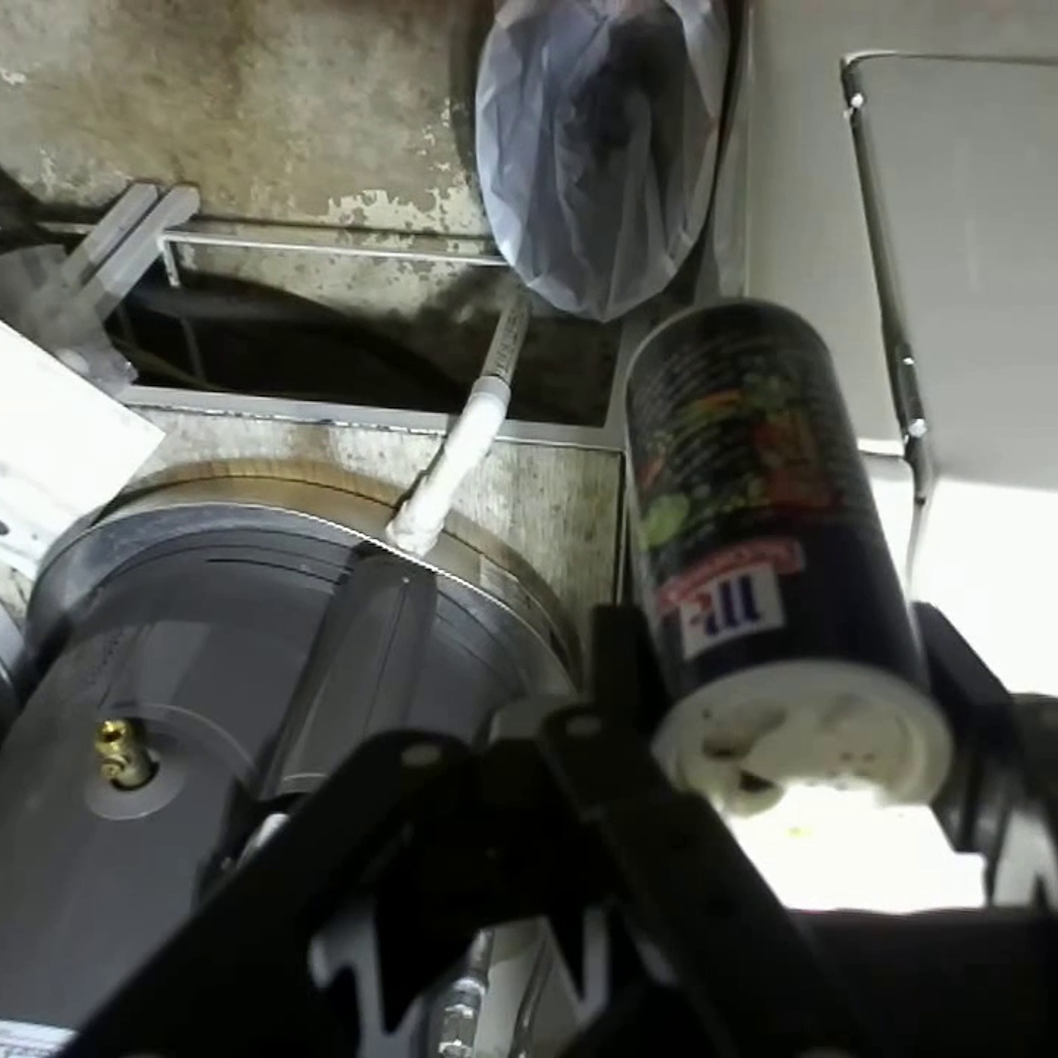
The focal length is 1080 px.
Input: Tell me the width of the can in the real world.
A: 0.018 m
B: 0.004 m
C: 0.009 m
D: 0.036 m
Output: D
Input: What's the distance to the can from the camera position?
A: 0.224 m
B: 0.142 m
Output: B
